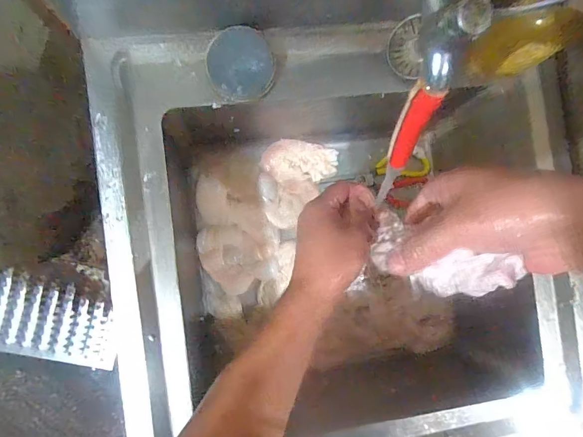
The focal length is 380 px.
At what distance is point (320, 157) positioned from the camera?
0.677m

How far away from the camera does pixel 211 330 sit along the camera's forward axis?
0.629m

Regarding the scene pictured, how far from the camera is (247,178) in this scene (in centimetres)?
63.7

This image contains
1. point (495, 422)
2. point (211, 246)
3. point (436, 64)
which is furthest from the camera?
point (211, 246)

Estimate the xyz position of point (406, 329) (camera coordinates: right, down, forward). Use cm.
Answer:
(19.8, 19.1, 65.7)

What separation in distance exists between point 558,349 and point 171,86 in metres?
0.591

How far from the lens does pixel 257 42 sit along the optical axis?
0.486 metres

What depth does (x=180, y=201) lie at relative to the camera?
0.610 metres

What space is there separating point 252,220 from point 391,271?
0.374 m

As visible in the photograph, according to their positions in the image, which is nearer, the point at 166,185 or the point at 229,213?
the point at 166,185

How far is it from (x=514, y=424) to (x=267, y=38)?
0.579 meters

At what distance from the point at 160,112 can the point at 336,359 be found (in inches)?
18.90

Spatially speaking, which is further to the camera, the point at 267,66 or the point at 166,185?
the point at 267,66

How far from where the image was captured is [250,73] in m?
0.500

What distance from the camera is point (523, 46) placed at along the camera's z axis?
0.435 m

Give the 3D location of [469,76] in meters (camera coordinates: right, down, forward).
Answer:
(0.236, -0.189, 0.507)

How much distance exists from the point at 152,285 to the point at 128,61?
262 mm

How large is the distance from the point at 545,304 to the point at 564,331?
43 mm

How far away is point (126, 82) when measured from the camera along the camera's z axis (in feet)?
1.459

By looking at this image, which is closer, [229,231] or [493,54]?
[493,54]

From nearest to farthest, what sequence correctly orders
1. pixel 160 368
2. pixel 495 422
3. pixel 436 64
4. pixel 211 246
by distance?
pixel 436 64 < pixel 160 368 < pixel 495 422 < pixel 211 246

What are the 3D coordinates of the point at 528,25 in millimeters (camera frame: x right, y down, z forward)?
(261, -212, 420)

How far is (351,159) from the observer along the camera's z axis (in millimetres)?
685
